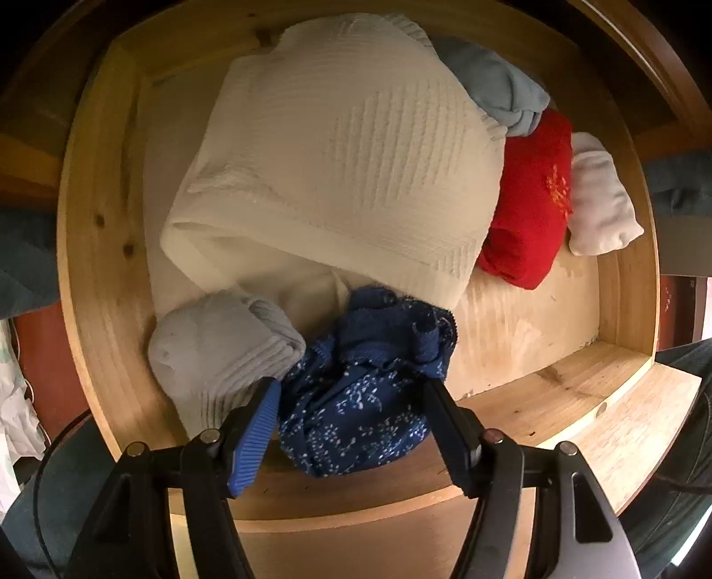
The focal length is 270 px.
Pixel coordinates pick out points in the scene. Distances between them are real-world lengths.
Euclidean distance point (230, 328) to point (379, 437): 0.073 metres
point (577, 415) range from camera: 0.101 metres
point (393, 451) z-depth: 0.101 metres
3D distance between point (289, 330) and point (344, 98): 0.086 metres
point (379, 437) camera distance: 0.099 metres
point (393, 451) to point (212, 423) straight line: 0.077 metres
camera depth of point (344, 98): 0.067 metres
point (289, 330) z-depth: 0.106 metres
